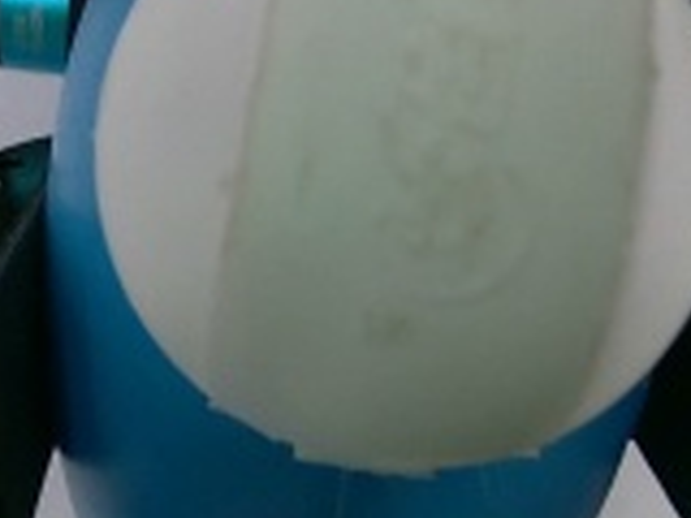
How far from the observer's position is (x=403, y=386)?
6.6cm

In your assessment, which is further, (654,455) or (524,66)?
(654,455)

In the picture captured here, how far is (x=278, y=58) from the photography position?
0.059m

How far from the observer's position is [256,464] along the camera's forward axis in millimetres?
82

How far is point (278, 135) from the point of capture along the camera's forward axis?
60 mm

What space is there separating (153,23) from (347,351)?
2.9 centimetres

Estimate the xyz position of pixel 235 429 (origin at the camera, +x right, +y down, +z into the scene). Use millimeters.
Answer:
(-10, 14, 80)

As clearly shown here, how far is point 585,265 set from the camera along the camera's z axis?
65mm

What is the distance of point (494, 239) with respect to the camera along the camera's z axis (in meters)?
0.063

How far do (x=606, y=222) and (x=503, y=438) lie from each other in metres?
0.017

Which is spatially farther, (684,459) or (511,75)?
(684,459)

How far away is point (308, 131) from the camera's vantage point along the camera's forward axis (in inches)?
2.36

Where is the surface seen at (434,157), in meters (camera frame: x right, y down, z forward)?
(0.005, -0.007, 0.061)

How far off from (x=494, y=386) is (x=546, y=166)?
0.052ft

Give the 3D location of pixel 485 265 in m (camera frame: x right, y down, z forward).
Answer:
(0.009, 0.000, 0.063)

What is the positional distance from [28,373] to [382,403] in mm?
38

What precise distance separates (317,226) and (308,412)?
14 mm

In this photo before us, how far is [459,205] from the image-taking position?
0.202 ft

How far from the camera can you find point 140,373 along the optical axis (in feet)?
0.269

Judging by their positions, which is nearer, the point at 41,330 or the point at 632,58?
the point at 632,58
